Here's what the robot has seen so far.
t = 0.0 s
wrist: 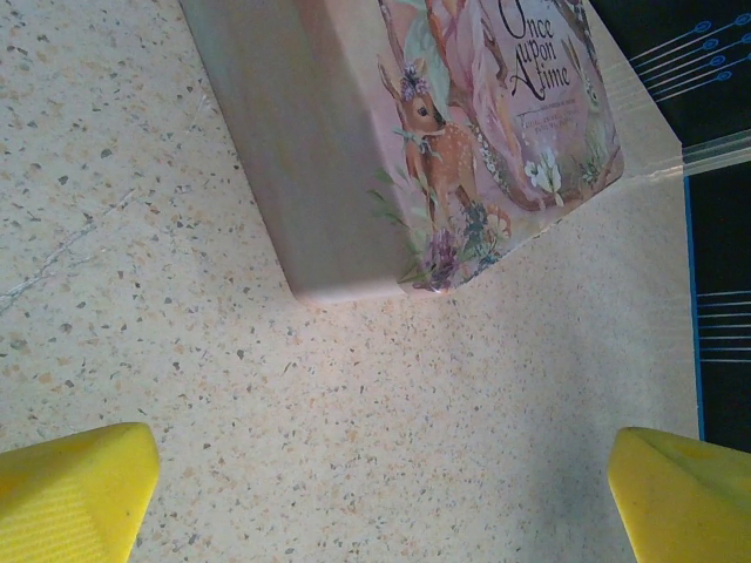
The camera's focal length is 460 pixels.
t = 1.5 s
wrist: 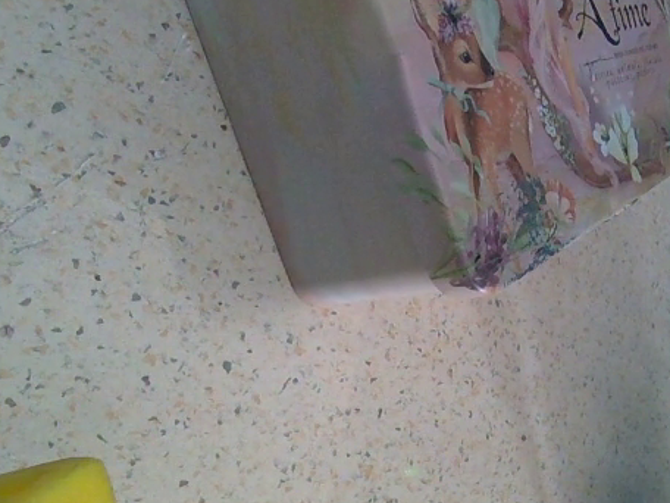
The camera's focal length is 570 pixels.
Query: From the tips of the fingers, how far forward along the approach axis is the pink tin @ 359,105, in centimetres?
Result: 9.8 centimeters.
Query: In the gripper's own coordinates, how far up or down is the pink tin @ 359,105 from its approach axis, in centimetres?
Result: Should be 4.3 centimeters up.
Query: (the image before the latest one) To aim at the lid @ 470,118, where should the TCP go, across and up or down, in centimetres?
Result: Move 3.7 centimeters right and 4.6 centimeters up.
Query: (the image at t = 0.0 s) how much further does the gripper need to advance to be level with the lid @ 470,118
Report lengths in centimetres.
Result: I'd say 13.9 centimeters.
